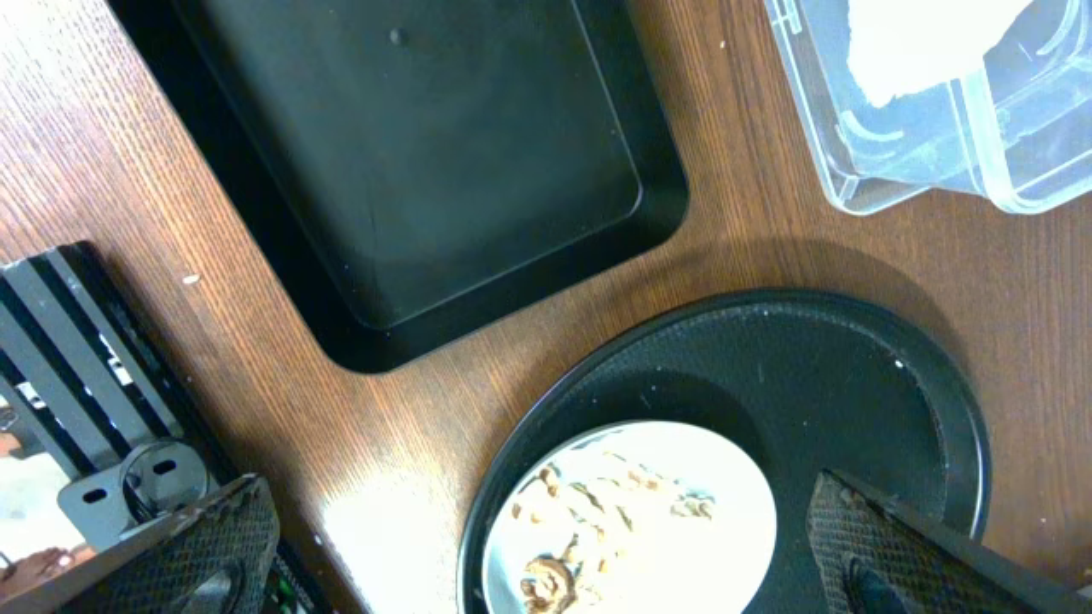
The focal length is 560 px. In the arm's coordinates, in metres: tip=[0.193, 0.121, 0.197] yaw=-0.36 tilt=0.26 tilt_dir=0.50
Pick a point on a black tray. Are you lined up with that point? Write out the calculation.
Black tray: pixel (434, 137)
Spot straight below the gripper: (477, 271)
Error right in the picture ≈ -0.019 m
Error up in the picture ≈ 0.069 m
Picture right, in the arm's axes = (cos(yaw), sin(yaw)) = (cos(-0.36), sin(-0.36)) = (0.936, -0.352)
Picture up, in the arm's axes = (-sin(yaw), cos(yaw)) = (0.352, 0.936)
Move = error right · picture right + error up · picture up = -0.019 · (0.936, -0.352) + 0.069 · (0.352, 0.936) = (0.007, 0.071) m
New position = tip + move = (0.193, 0.121) + (0.007, 0.071) = (0.200, 0.192) m
Distance to move = √(0.007² + 0.071²) = 0.071 m
Lined up (within 0.02 m)? 0.071 ≥ 0.02, so no
